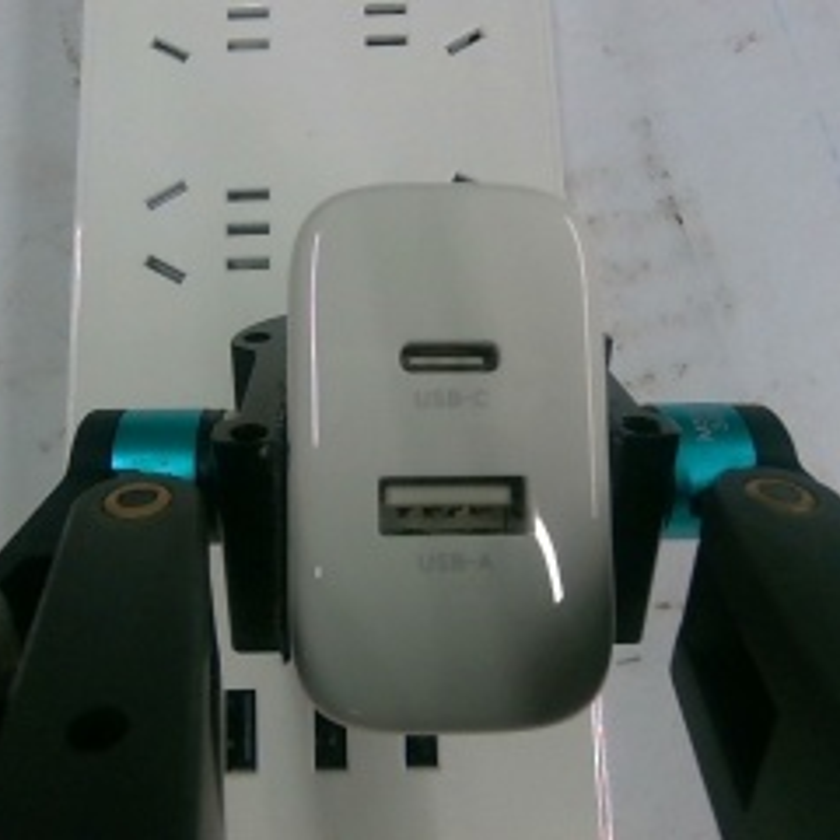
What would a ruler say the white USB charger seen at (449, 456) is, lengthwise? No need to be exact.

Somewhere around 59 millimeters.

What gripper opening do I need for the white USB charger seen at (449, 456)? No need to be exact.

Looks like 34 millimeters.

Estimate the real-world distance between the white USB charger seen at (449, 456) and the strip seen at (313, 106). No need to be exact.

approx 84 millimeters

